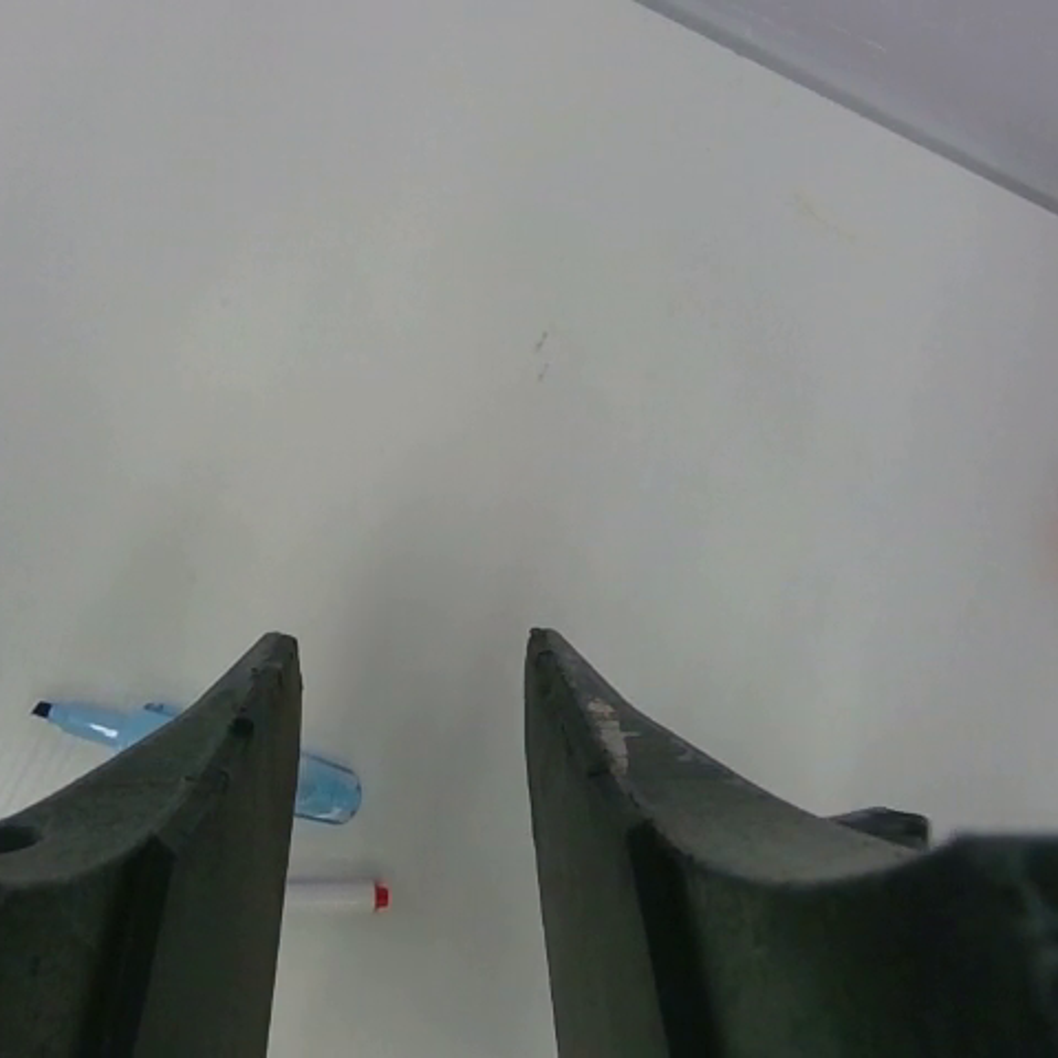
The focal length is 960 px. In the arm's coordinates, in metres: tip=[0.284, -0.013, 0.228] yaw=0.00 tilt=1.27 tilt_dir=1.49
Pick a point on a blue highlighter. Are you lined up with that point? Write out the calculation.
Blue highlighter: at (327, 790)
Where the gripper would land if lowered vertically: (274, 798)
Error right in the picture ≈ 0.018 m
Error up in the picture ≈ 0.003 m
Picture right, in the arm's axes = (cos(yaw), sin(yaw)) = (cos(0.00), sin(0.00)) = (1.000, 0.000)
Picture up, in the arm's axes = (-sin(yaw), cos(yaw)) = (0.000, 1.000)
Move = error right × picture right + error up × picture up = 0.018 × (1.000, 0.000) + 0.003 × (0.000, 1.000) = (0.018, 0.003) m
New position = tip + move = (0.284, -0.013) + (0.018, 0.003) = (0.302, -0.010) m
Length of the move = √(0.018² + 0.003²) = 0.018 m
Lined up (within 0.02 m)? 0.018 < 0.02, so yes
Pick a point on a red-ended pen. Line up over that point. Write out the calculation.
Red-ended pen: at (336, 893)
Where the gripper would land if lowered vertically: (274, 798)
Error right in the picture ≈ 0.023 m
Error up in the picture ≈ -0.032 m
Picture right, in the arm's axes = (cos(yaw), sin(yaw)) = (cos(0.00), sin(0.00)) = (1.000, 0.000)
Picture up, in the arm's axes = (-sin(yaw), cos(yaw)) = (0.000, 1.000)
Move = error right × picture right + error up × picture up = 0.023 × (1.000, 0.000) + (-0.032) × (0.000, 1.000) = (0.023, -0.032) m
New position = tip + move = (0.284, -0.013) + (0.023, -0.032) = (0.307, -0.045) m
Length of the move = √(0.023² + (-0.032)²) = 0.039 m
Already lined up (within 0.02 m)? 0.039 ≥ 0.02, so no
